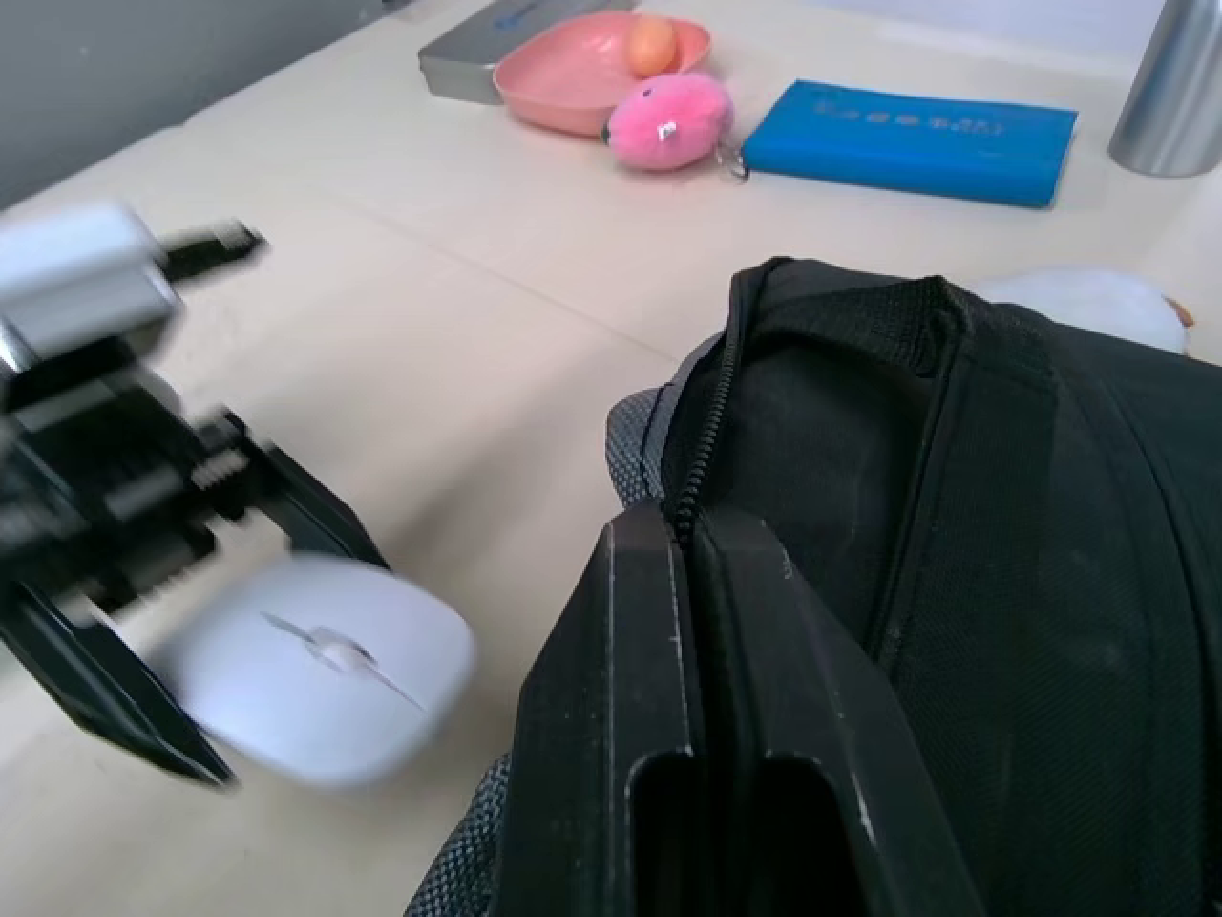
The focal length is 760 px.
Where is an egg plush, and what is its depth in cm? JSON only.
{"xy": [676, 115], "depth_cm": 44.4}
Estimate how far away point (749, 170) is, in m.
0.463
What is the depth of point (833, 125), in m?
0.455
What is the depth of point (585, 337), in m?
0.371
